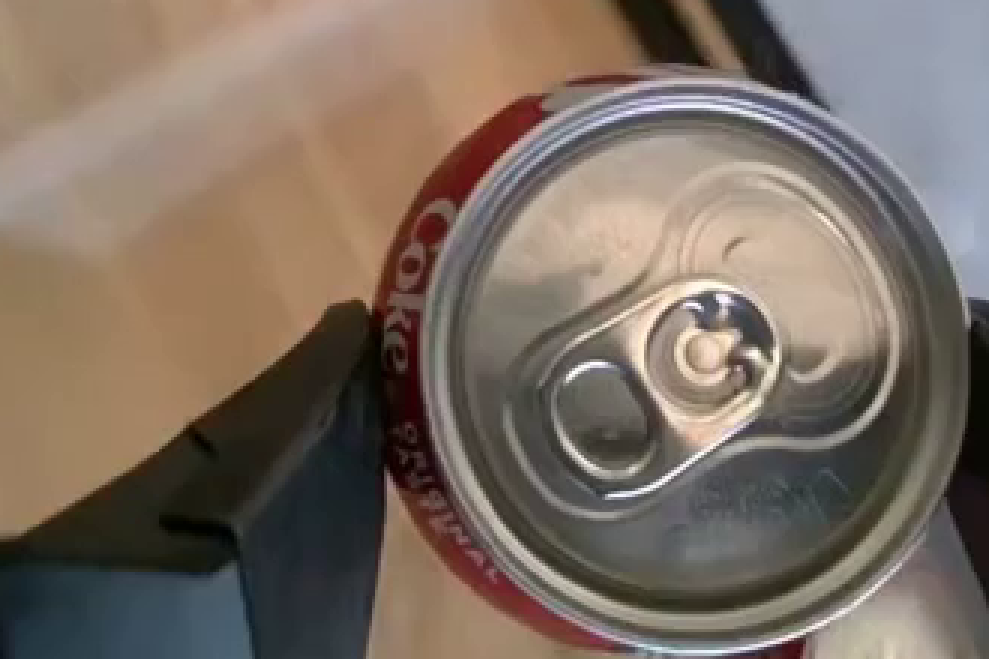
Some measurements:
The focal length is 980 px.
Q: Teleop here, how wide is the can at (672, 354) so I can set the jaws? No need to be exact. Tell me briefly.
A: The width of the can at (672, 354) is 6 cm.
